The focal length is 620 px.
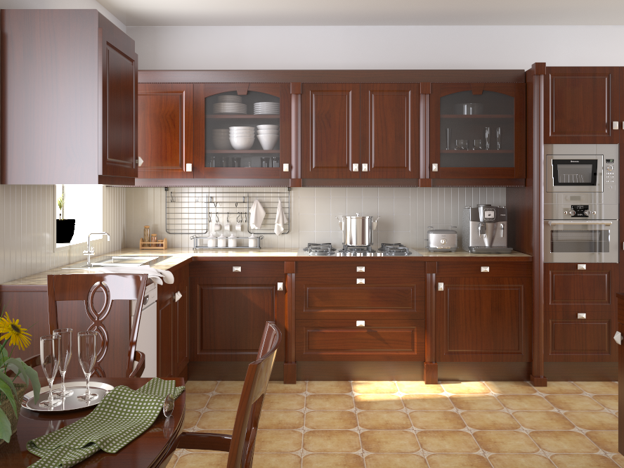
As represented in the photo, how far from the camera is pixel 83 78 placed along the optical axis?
2.73 meters

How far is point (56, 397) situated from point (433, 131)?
314 cm

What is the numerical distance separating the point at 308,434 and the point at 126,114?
72.8 inches

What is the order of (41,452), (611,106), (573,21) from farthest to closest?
(573,21)
(611,106)
(41,452)

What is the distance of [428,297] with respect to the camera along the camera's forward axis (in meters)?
3.99

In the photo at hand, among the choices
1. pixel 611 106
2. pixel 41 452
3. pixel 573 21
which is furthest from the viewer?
pixel 573 21

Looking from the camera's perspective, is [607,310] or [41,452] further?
[607,310]

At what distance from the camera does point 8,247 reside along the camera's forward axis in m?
2.85

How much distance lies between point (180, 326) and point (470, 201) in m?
2.24

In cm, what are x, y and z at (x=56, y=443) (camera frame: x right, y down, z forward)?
(-47, 38, 117)

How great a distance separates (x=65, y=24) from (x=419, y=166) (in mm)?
2320

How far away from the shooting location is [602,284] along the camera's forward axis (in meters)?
4.00

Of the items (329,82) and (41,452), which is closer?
(41,452)

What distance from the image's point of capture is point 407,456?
9.65 ft

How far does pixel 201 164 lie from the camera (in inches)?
161

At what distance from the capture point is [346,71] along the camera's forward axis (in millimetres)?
4056

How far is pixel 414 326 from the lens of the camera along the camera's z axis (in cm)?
403

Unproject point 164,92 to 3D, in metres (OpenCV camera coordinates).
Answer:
(-0.98, -0.94, 4.07)

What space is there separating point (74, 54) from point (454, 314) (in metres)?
2.70

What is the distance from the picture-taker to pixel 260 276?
13.2ft

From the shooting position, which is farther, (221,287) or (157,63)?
(157,63)

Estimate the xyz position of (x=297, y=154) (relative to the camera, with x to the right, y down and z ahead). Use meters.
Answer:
(-0.09, -0.52, 4.06)

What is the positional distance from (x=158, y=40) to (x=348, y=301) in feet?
7.73
